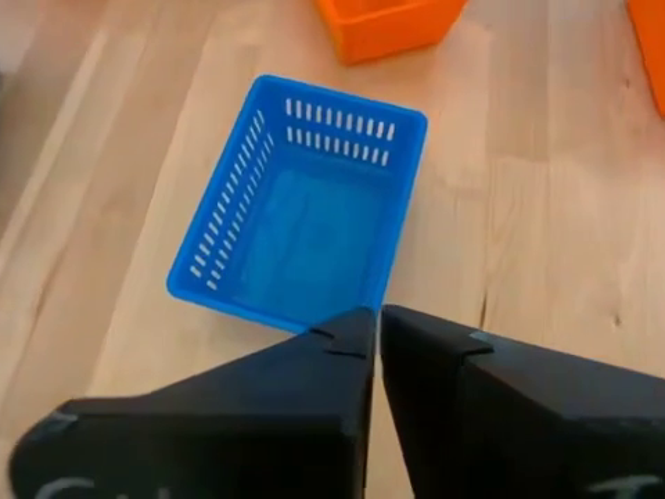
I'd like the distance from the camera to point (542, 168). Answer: 34.7 centimetres.
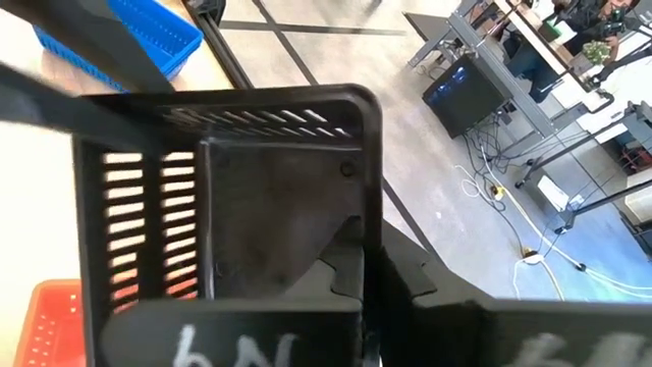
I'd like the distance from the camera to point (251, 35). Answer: 203.1 centimetres.
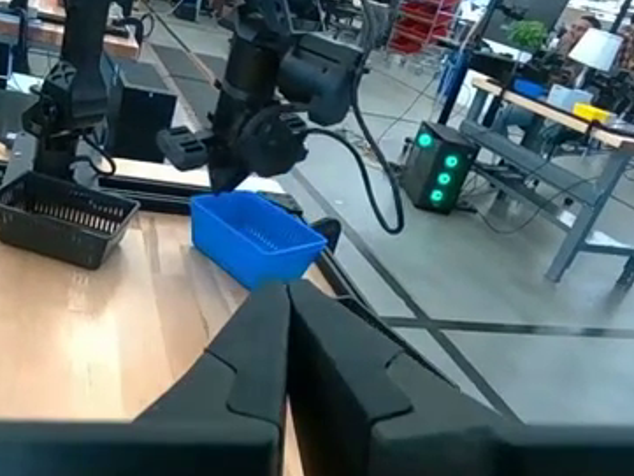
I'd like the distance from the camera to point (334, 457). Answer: 7.0 centimetres.
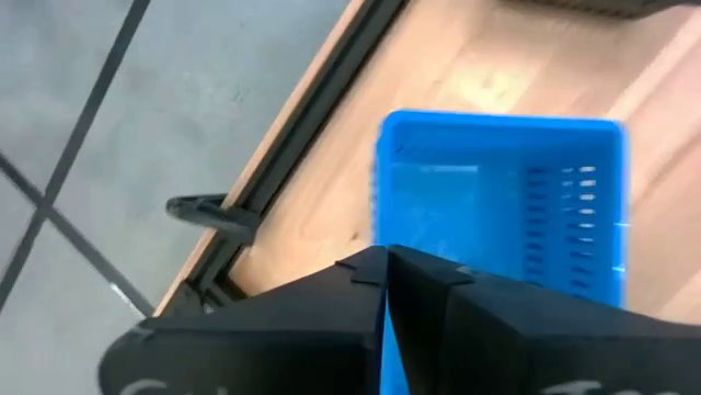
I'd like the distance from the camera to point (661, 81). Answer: 20.2 centimetres.
